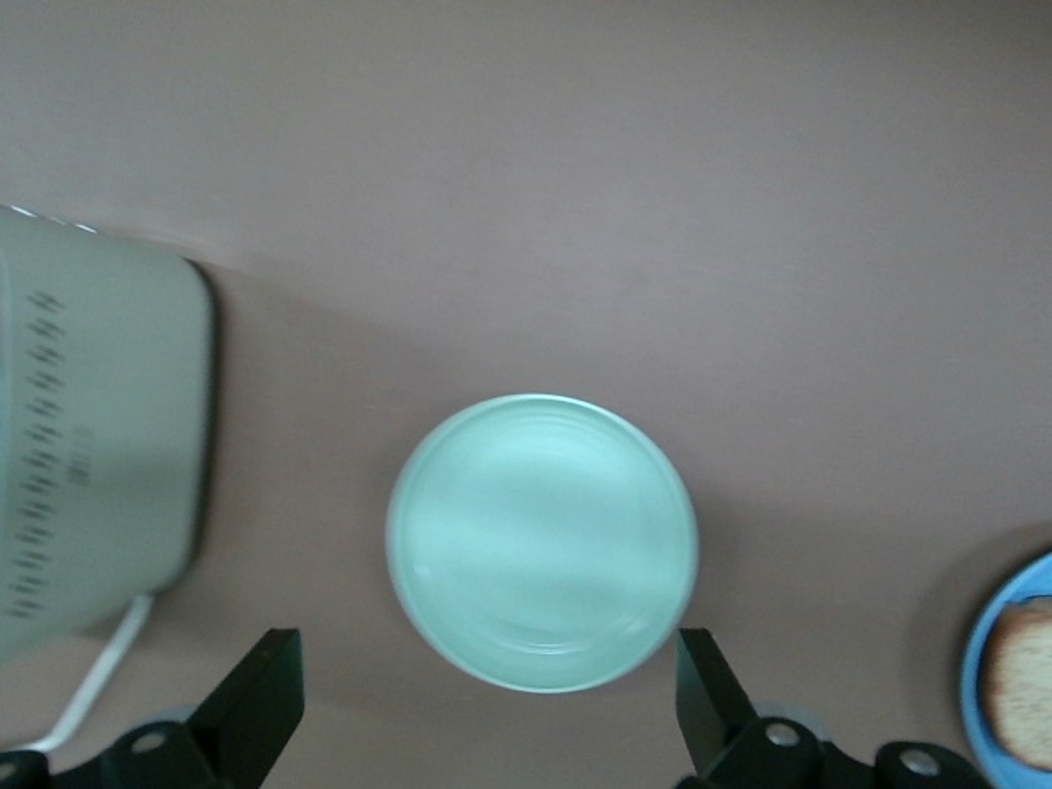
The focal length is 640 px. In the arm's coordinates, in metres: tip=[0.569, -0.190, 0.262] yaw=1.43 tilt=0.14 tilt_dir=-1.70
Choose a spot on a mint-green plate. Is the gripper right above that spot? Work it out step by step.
Mint-green plate: pixel (543, 535)
Where the gripper would land: (572, 458)
Offset right in the image ≈ -0.021 m
Offset up in the image ≈ -0.052 m
Image right, in the arm's axes = (cos(yaw), sin(yaw)) = (cos(1.43), sin(1.43)) = (0.140, 0.990)
Image up, in the arm's axes = (-sin(yaw), cos(yaw)) = (-0.990, 0.140)
Move = offset right * image right + offset up * image up = -0.021 * (0.140, 0.990) + (-0.052) * (-0.990, 0.140) = (0.049, -0.028) m
Target = tip + move = (0.569, -0.190) + (0.049, -0.028) = (0.618, -0.218) m
Distance to move = sqrt(0.049^2 + (-0.028)^2) = 0.056 m
Lined up (within 0.02 m)? 0.056 >= 0.02, so no
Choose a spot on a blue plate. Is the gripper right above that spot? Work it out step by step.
Blue plate: pixel (1028, 587)
Where the gripper would land: (572, 458)
Offset right in the image ≈ 0.278 m
Offset up in the image ≈ -0.078 m
Image right, in the arm's axes = (cos(yaw), sin(yaw)) = (cos(1.43), sin(1.43)) = (0.140, 0.990)
Image up, in the arm's axes = (-sin(yaw), cos(yaw)) = (-0.990, 0.140)
Move = offset right * image right + offset up * image up = 0.278 * (0.140, 0.990) + (-0.078) * (-0.990, 0.140) = (0.116, 0.264) m
Target = tip + move = (0.569, -0.190) + (0.116, 0.264) = (0.685, 0.074) m
Distance to move = sqrt(0.116^2 + 0.264^2) = 0.288 m
Lined up (within 0.02 m)? 0.288 >= 0.02, so no
